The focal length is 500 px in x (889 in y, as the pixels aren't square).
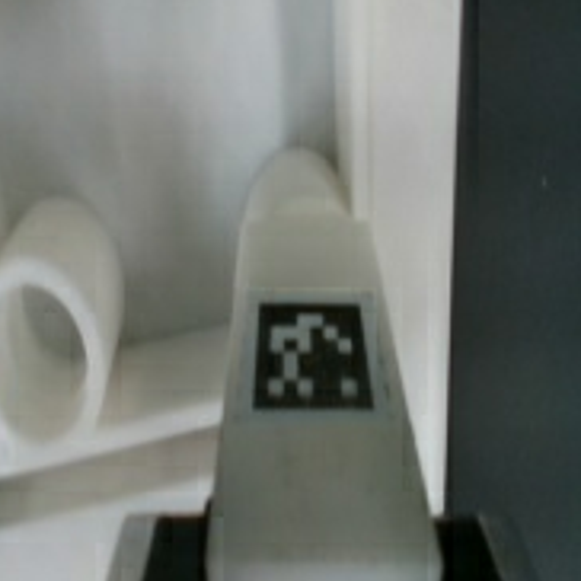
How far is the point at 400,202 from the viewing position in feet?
0.406

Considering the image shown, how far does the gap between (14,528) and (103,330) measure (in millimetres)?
42

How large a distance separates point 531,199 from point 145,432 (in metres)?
0.122

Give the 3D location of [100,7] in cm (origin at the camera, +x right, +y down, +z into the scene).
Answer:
(-5.0, -4.2, 13.2)

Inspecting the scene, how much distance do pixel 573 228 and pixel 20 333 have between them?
16.8 cm

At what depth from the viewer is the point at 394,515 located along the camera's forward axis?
0.068 metres

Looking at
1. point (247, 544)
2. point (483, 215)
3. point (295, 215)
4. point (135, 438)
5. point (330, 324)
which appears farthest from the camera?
point (483, 215)

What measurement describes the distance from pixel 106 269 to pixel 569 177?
139mm

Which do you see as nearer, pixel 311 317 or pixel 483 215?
pixel 311 317

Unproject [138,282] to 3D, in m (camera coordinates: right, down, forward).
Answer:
(-0.046, -0.001, 0.151)

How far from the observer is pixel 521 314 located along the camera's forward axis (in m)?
0.168

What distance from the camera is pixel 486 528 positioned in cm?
8.1

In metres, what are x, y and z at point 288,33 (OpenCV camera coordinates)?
(0.000, -0.040, 0.138)

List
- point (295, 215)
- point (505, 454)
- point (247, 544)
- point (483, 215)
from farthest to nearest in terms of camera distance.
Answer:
point (505, 454), point (483, 215), point (295, 215), point (247, 544)

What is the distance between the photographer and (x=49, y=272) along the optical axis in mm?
120

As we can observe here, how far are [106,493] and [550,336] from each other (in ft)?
0.471

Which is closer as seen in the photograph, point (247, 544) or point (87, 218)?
point (247, 544)

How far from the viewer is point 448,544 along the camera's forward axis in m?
0.079

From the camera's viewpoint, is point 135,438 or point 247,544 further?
point 135,438

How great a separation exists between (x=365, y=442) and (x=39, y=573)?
0.366 ft

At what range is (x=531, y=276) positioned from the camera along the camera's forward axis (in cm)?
16.5

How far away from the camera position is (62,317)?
151 mm

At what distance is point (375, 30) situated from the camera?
0.374ft
